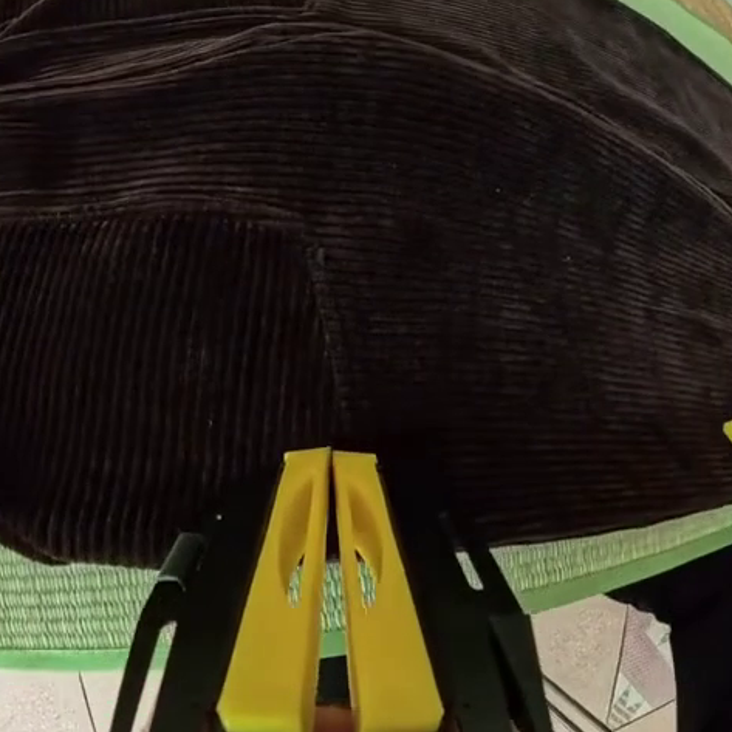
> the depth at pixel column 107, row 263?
It's roughly 19.6cm from the lens.
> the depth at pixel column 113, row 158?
It's roughly 20.3cm from the lens.
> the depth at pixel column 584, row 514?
It's roughly 23.8cm from the lens.
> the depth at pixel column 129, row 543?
It's roughly 17.5cm from the lens.
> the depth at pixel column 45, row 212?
It's roughly 19.0cm from the lens.
